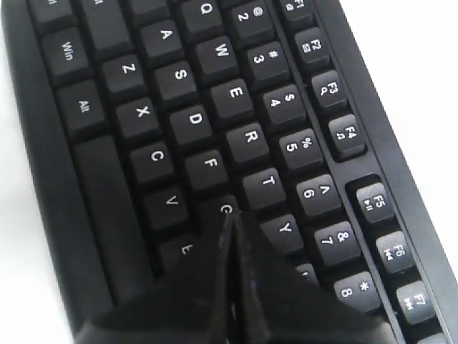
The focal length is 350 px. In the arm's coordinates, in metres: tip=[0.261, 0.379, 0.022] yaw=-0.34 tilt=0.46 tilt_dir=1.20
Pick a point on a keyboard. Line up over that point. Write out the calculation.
Keyboard: pixel (174, 115)
Going straight down, the gripper lands at: (230, 249)
Error right in the image ≈ -0.024 m
Error up in the image ≈ 0.052 m
Image right, in the arm's axes = (cos(yaw), sin(yaw)) = (cos(-0.34), sin(-0.34)) = (0.943, -0.333)
Image up, in the arm's axes = (-sin(yaw), cos(yaw)) = (0.333, 0.943)
Move = error right × image right + error up × image up = -0.024 × (0.943, -0.333) + 0.052 × (0.333, 0.943) = (-0.005, 0.057) m
Goal = tip + move = (0.261, 0.379) + (-0.005, 0.057) = (0.256, 0.436) m
Distance to move = √((-0.005)² + 0.057²) = 0.057 m
Lined up before the move (within 0.02 m)? 0.057 ≥ 0.02, so no
